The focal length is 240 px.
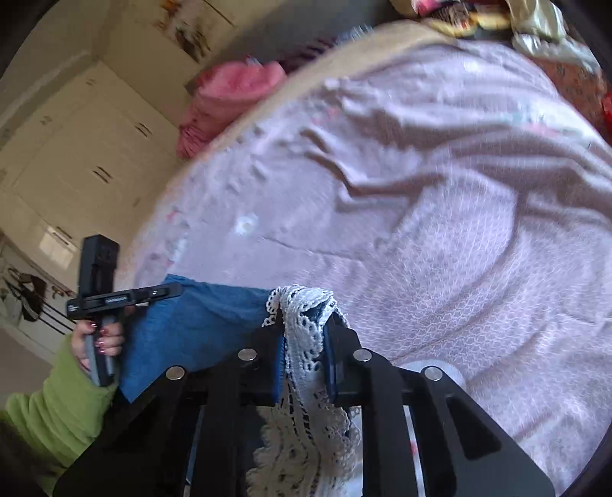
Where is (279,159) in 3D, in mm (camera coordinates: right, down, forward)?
(-40, -148, 358)

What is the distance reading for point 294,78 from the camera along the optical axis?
3.174ft

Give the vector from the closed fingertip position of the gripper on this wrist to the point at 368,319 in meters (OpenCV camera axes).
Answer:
(0.040, 0.006, 0.011)

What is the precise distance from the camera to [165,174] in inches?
92.64

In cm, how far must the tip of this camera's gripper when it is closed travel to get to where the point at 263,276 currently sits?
10.1

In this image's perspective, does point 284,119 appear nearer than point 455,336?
No

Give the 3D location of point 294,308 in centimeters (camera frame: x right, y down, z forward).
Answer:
(-0.4, 2.5, 10.0)

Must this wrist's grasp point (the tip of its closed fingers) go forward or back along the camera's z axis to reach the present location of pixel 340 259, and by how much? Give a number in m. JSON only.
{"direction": "forward", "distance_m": 0.044}

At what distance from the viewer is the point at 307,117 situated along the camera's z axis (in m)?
0.42

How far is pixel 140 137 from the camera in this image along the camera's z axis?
2051mm

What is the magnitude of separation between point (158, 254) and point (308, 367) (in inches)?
22.06

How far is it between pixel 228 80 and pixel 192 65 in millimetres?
1373

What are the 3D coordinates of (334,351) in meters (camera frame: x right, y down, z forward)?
(0.011, 0.037, 0.081)

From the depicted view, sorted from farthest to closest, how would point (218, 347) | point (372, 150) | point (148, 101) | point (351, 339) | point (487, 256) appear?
point (148, 101) > point (372, 150) > point (218, 347) > point (487, 256) > point (351, 339)

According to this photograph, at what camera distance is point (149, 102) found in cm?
208.4

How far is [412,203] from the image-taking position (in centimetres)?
15.2

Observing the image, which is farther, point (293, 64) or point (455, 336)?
point (293, 64)

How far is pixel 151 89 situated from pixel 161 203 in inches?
84.41

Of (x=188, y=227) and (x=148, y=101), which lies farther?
(x=148, y=101)

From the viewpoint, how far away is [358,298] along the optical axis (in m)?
0.15

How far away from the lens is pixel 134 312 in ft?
0.89

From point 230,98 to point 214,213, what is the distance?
101.4 centimetres

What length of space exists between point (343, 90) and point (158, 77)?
287.2 cm

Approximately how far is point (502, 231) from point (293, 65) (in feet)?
5.33

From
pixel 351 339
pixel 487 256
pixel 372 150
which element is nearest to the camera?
pixel 351 339

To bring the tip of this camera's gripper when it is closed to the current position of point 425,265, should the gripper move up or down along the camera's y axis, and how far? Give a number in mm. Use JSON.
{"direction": "up", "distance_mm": 27}

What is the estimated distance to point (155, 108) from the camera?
217.5 cm
